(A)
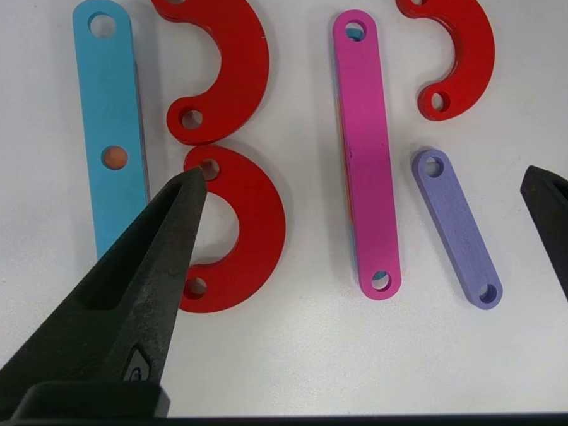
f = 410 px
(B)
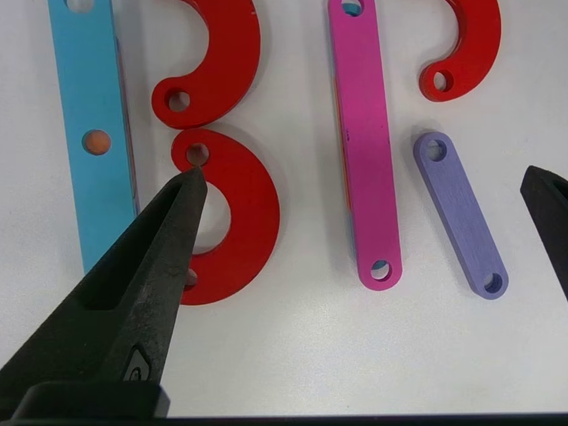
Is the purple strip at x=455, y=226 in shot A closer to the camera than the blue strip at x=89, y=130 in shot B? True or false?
False.

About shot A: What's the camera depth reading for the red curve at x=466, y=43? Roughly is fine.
20cm.

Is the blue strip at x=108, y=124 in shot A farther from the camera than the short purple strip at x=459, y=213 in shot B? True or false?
False.

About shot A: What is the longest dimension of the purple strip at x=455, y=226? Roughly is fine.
9cm.

